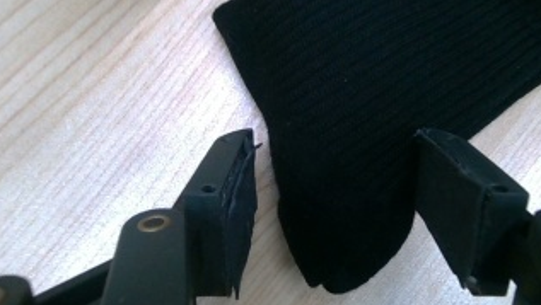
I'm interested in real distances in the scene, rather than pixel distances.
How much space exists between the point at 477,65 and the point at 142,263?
0.094 meters

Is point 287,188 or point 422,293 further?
point 422,293

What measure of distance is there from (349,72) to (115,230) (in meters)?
0.087

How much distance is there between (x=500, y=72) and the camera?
0.318 feet

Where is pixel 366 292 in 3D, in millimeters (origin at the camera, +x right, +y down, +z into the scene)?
(31, 46, 121)

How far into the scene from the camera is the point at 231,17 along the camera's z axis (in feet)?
0.382

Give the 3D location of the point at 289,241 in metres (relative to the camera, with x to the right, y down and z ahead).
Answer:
(0.006, 0.028, 0.118)

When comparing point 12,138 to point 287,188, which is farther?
point 12,138

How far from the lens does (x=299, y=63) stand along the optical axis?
96 millimetres

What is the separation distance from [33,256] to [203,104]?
0.230 feet

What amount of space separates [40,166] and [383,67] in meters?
0.110

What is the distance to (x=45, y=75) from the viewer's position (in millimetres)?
125

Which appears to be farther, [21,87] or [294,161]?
[21,87]

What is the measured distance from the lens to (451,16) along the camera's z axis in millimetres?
99

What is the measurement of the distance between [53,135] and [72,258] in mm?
39

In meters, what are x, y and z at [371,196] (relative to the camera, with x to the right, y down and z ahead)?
(0.026, 0.011, 0.092)

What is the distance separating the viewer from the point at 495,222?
0.064 m

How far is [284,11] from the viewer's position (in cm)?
9.8

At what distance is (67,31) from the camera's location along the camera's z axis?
0.126 metres

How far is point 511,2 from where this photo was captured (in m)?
0.101
